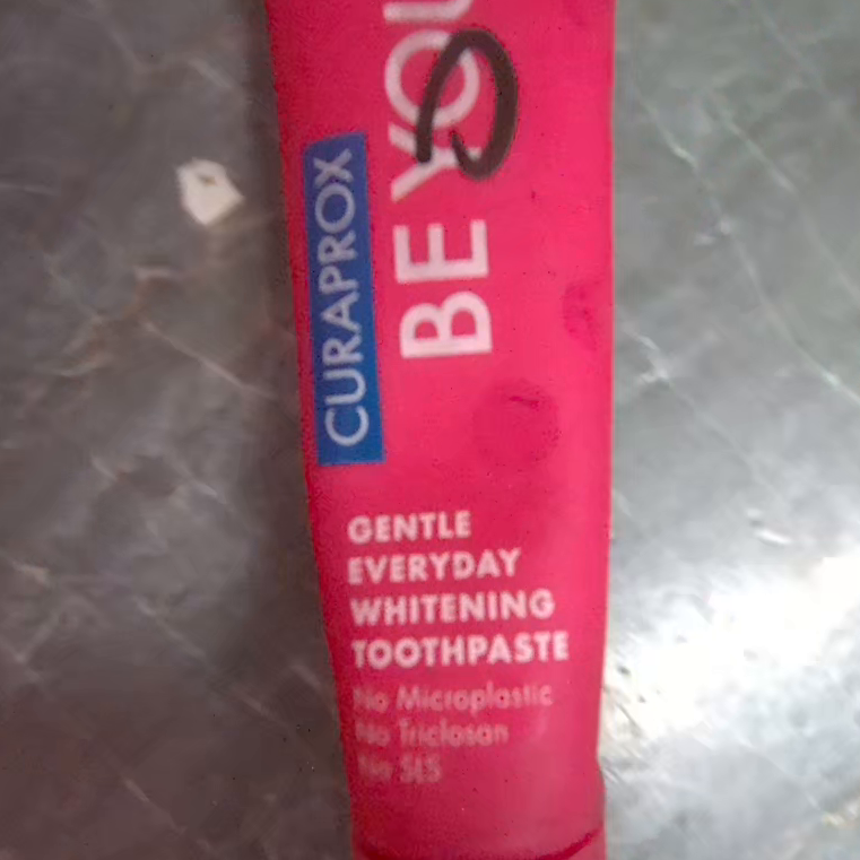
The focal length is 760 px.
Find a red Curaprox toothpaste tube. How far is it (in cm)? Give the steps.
Pixel: (457, 422)
Endpoints: (305, 468), (611, 468)
Size in pixels = 611 - 305 = 306 px
Actual size ≈ 3.3 cm
Depth = focal length × actual size / size in pixels = 760 × 3.3 / 306 = 8.2 cm
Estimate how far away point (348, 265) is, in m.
0.08
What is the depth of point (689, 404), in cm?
10.4
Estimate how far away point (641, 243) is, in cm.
10.1
